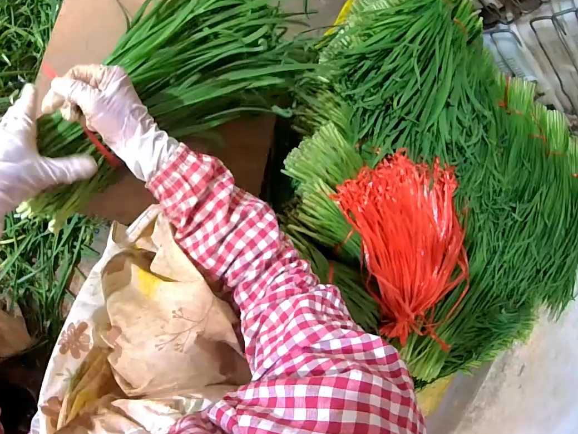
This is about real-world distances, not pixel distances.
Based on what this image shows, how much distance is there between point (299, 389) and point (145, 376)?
0.156 m

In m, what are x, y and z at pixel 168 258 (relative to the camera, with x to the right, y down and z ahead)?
(-0.125, 0.045, 0.341)

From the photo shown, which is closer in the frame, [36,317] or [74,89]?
[74,89]

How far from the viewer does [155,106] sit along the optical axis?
0.348 m

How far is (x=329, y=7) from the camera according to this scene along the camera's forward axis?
83.7cm

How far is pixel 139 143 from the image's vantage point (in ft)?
0.909

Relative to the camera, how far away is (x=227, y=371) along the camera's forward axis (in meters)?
0.330

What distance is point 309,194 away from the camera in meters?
0.562

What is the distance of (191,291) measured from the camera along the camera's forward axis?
0.296 meters

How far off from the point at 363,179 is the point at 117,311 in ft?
1.414

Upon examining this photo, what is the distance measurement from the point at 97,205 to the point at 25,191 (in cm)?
15.4

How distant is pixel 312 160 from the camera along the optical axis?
1.865 ft

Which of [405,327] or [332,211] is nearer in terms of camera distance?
[332,211]

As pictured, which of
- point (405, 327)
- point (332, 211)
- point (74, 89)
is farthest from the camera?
point (405, 327)

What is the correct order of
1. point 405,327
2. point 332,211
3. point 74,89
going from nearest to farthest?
point 74,89 < point 332,211 < point 405,327

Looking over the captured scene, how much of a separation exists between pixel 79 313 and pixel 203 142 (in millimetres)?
317

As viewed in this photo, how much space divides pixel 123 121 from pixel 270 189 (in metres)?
0.421

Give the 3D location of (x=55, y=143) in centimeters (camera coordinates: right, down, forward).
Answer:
(-24.1, -7.5, 29.0)

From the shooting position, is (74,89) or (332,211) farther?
(332,211)

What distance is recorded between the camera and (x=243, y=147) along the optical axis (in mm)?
582

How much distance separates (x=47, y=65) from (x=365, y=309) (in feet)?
2.252

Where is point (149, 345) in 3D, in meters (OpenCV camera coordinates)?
(-0.117, 0.119, 0.273)

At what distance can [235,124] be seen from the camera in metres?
0.556
